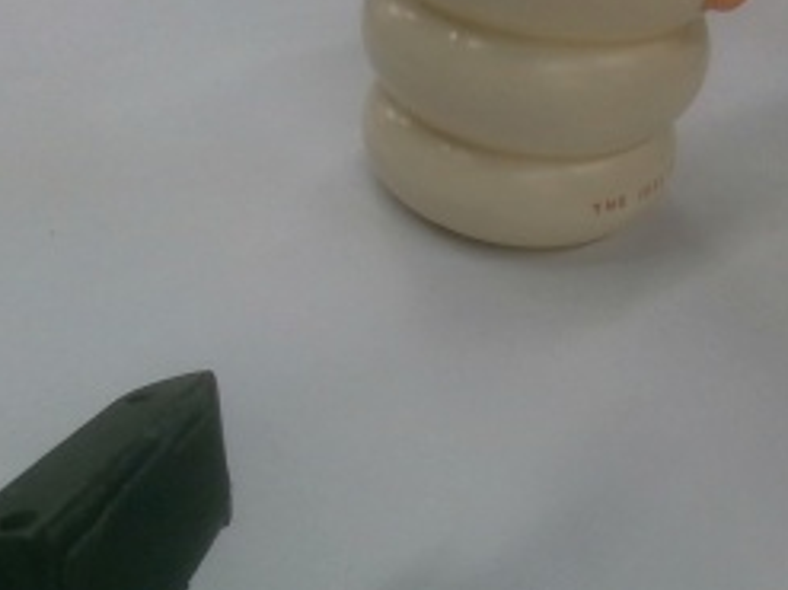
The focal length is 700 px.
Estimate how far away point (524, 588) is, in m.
0.143
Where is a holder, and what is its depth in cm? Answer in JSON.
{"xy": [537, 103], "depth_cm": 17.6}
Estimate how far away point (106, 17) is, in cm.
29.7
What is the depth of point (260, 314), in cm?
18.8
